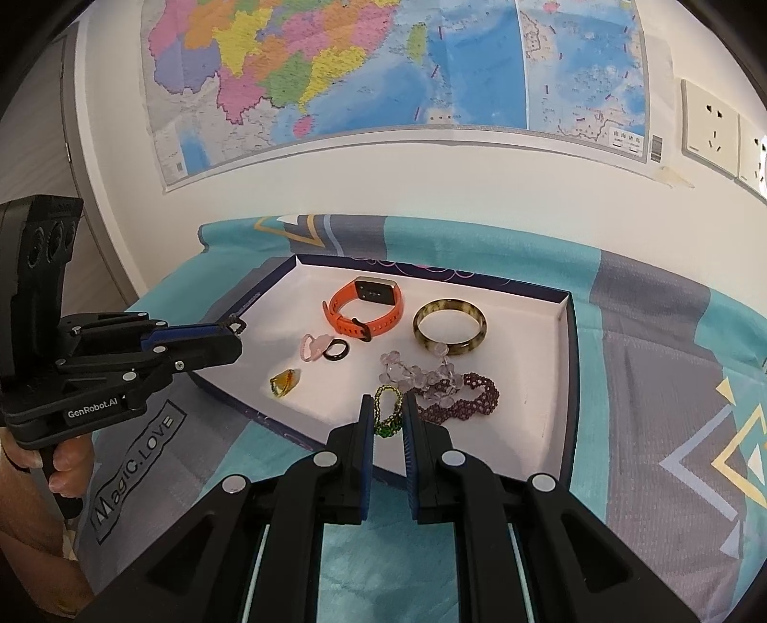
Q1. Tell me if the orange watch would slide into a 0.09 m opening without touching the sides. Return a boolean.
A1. True

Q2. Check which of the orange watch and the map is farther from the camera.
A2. Farther: the map

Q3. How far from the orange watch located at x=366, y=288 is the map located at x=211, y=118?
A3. 0.45 m

